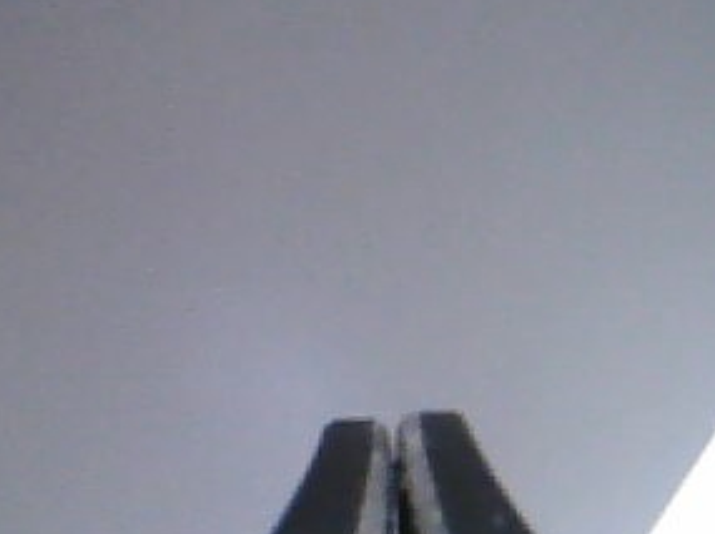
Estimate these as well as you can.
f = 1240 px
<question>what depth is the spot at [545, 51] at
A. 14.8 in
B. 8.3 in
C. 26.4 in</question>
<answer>A</answer>
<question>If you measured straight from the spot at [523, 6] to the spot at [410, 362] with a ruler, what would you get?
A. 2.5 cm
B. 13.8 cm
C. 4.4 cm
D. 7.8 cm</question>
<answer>B</answer>
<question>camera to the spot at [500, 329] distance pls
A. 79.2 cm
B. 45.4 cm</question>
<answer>B</answer>
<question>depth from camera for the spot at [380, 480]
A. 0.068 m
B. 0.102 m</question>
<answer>B</answer>
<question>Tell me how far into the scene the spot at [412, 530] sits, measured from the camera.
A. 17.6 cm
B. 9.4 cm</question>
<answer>B</answer>
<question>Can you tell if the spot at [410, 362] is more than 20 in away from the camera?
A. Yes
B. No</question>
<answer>B</answer>
